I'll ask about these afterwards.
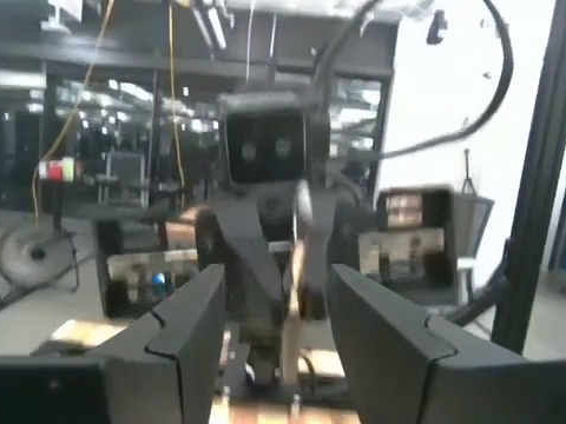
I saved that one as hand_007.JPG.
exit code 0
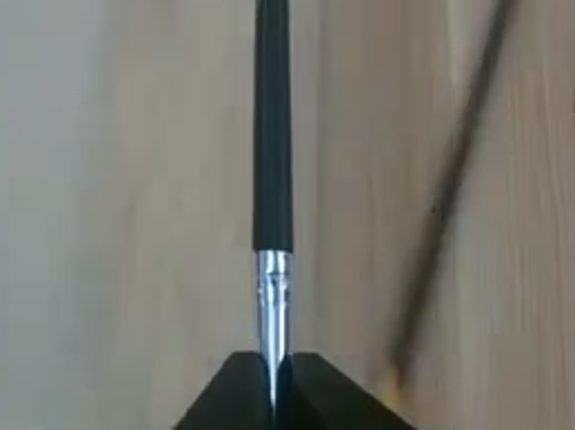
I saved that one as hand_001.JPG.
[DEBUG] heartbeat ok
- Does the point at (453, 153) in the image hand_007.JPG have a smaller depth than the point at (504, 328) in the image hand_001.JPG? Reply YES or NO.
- NO
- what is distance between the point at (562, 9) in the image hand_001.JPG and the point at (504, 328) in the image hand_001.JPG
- 0.09m
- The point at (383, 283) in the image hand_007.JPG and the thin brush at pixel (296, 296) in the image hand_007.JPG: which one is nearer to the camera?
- the thin brush at pixel (296, 296) in the image hand_007.JPG
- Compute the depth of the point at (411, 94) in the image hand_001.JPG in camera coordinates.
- 0.18m
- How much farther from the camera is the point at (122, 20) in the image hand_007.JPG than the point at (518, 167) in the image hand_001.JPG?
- 4.08m
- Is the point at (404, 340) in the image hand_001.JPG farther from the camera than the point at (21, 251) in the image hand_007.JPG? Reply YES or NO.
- NO
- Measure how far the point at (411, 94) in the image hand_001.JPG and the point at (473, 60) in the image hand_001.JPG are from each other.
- 0.02m
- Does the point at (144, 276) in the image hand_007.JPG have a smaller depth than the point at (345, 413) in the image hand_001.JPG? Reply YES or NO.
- NO
